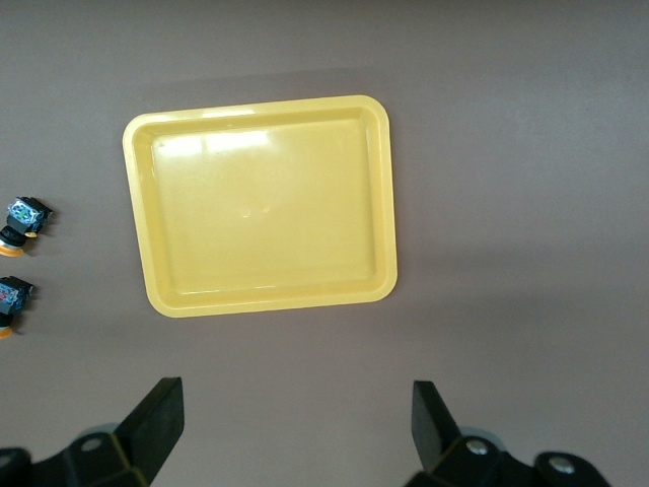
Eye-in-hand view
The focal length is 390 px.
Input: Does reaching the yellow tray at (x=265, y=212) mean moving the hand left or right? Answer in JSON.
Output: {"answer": "left"}
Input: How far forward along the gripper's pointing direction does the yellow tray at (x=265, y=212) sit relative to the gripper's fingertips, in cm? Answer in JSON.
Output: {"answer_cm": 37.6}
